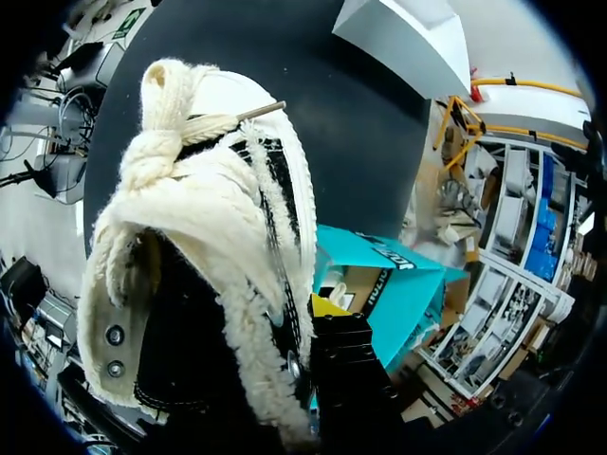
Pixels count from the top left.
Prompt: How far apart, point to point, are the spot at (305, 119) and the spot at (318, 157) (centimetres)? Answer in a sentence.
Response: That's roughly 6.9cm.

Prompt: Report the depth difference of the spot at (452, 351) with respect to the spot at (293, 117). Use centimetres. Answer in a sentence.
Response: The spot at (452, 351) sits 103.2cm further back.

Prompt: Depth of the spot at (359, 108) from the viewer (centimetres)? Tell me briefly.
Response: Roughly 32.6cm from the viewpoint.

Prompt: depth of the spot at (327, 280)
Use centimetres. Answer in a sentence.
Response: I'd estimate 33.8cm.

Prompt: Is the camera more than 20cm away from the spot at (394, 279)? Answer yes or no.
Response: Yes.

Prompt: How far back from the lens is the spot at (318, 157) (centimetres)? Tell me briefly.
Response: 32.8cm or so.

Prompt: What's the distance to the spot at (305, 119) from the camera position (centimetres)? Tell me briefly.
Response: Somewhere near 30.1cm.

